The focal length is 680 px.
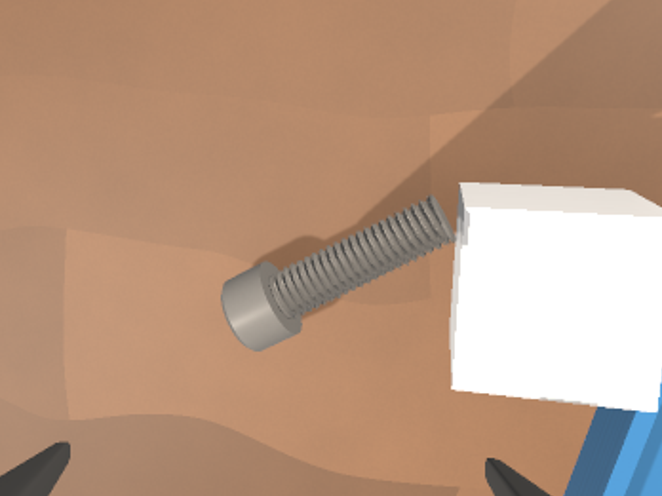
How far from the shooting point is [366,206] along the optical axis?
16.0 cm

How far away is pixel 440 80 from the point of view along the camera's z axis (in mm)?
151

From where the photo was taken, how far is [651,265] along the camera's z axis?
12.0 centimetres

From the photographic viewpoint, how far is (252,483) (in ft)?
0.598

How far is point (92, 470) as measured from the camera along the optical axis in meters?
0.189

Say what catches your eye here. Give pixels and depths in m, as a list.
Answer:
- block (562, 293): 0.123 m
- bolt (331, 272): 0.151 m

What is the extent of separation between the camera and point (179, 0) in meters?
0.156

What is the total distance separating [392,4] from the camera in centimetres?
14.9

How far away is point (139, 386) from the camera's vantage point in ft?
0.594
